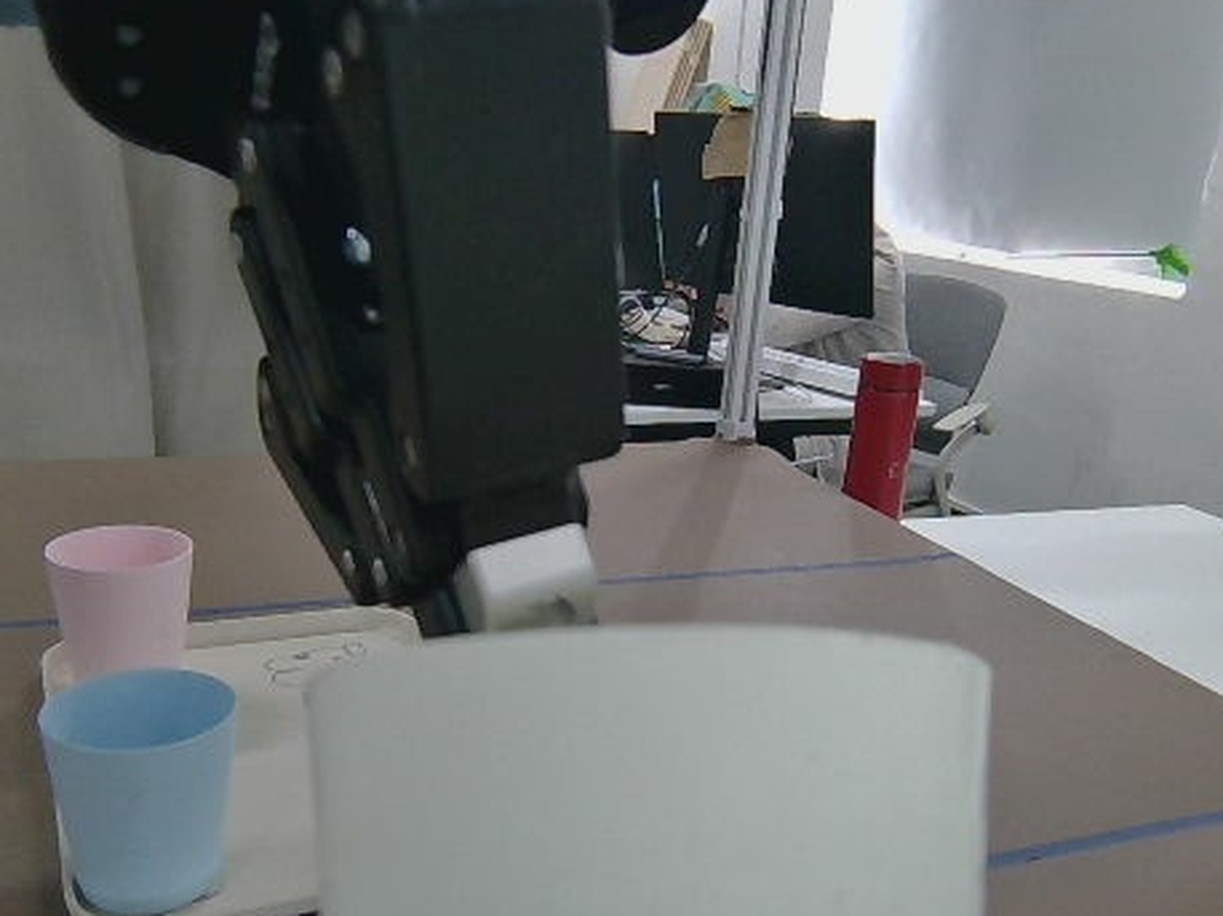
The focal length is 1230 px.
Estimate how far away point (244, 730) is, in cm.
67.2
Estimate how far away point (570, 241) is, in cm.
18.1
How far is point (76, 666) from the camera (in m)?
0.686
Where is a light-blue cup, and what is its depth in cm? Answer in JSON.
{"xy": [134, 765], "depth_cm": 47.2}
